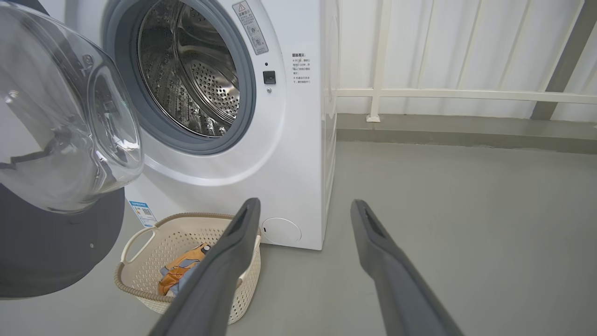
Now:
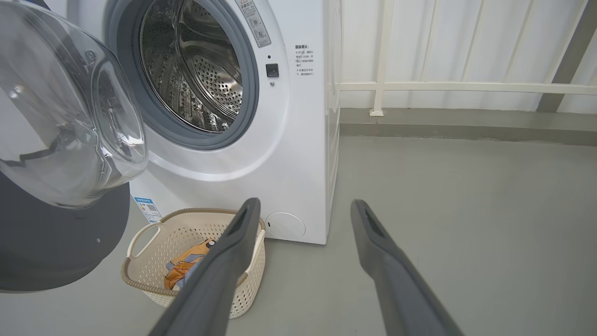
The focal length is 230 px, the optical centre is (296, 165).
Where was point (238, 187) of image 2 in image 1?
[234, 192]
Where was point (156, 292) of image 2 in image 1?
[150, 298]
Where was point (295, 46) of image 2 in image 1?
[292, 55]
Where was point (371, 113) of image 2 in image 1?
[368, 118]
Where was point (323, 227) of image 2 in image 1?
[319, 233]
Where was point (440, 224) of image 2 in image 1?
[435, 230]
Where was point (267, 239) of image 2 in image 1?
[262, 244]
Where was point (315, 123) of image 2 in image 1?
[311, 130]
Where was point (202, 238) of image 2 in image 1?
[197, 243]
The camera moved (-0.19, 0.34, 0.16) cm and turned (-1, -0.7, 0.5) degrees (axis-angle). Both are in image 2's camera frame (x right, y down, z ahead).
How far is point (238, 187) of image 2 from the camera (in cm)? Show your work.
In image 1: (234, 192)
Lens distortion: small
With the camera's turn undone = (234, 192) rotated by (1, 0.7, -0.5) degrees = (237, 188)
Disparity in x = 237 − 238 = -1 px, too small to triangulate
Depth by eye ≈ 54.1 cm
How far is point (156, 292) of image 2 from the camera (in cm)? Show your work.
In image 1: (150, 298)
Lens distortion: small
With the camera's turn undone = (150, 298) rotated by (1, 0.7, -0.5) degrees = (156, 293)
Disparity in y = 293 − 292 = 1 px, too small to triangulate
Depth by eye ≈ 39.7 cm
